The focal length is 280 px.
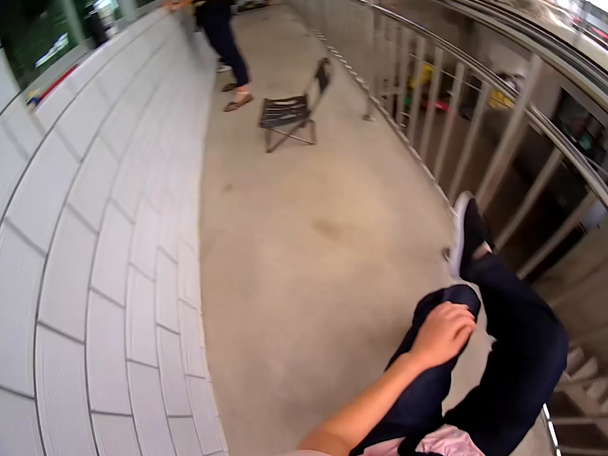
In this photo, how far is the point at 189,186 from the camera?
1.27 meters

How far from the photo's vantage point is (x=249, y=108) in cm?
202.4

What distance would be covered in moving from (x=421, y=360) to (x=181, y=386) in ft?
2.45

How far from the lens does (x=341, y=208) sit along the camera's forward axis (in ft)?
4.22

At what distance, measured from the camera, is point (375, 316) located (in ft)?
3.33

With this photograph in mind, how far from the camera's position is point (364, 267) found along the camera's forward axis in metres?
1.12

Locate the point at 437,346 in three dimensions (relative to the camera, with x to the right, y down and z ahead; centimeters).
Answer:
(21.5, 19.6, 39.8)

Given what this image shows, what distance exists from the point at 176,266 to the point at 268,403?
0.62 meters

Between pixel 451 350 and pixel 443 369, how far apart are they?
5.9 cm

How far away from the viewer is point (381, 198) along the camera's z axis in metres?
1.30

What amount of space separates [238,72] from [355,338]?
2.02 meters

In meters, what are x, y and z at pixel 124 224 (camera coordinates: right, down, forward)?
(-0.574, -0.019, 0.760)

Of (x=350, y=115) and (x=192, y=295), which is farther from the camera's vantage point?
(x=350, y=115)

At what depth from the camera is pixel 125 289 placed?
680mm

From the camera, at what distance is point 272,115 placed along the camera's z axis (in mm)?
1627

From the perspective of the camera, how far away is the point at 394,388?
0.38 m

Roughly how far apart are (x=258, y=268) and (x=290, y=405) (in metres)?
0.55

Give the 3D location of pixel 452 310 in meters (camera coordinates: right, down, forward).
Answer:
(0.266, 0.149, 0.444)

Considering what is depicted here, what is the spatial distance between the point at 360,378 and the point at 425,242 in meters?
0.64
